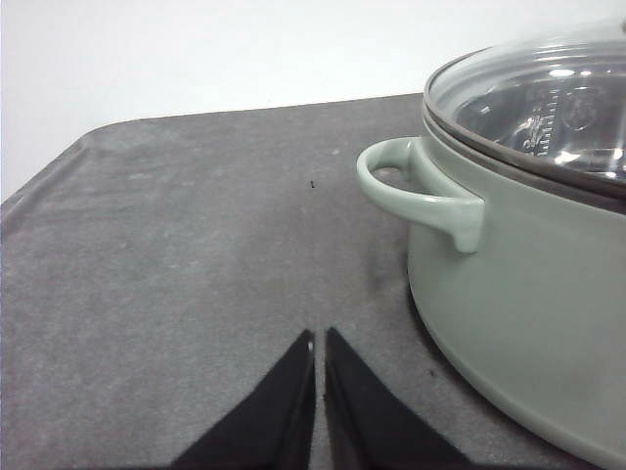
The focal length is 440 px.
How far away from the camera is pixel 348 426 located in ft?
0.27

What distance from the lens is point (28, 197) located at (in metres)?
0.51

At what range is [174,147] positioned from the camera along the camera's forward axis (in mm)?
610

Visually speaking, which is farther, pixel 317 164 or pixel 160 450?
pixel 317 164

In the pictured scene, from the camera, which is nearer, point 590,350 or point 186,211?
point 590,350

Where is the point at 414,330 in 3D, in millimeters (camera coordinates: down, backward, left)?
(62, -286, -57)

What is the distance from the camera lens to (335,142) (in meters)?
0.57

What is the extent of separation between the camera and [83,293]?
0.35m

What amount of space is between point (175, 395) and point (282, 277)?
0.383ft

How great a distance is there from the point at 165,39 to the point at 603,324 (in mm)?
691

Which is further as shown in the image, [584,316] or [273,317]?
[273,317]

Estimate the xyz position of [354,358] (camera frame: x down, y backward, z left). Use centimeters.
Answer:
(3.0, -10.7, -0.7)

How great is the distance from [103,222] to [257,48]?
0.38m

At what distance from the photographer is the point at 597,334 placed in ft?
0.50

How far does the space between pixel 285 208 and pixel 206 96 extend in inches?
14.51

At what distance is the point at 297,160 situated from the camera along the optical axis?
21.13 inches

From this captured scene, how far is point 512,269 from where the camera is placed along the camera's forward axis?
6.73 inches

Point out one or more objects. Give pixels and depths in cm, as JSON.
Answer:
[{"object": "dark table", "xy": [177, 246], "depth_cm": 39.4}]
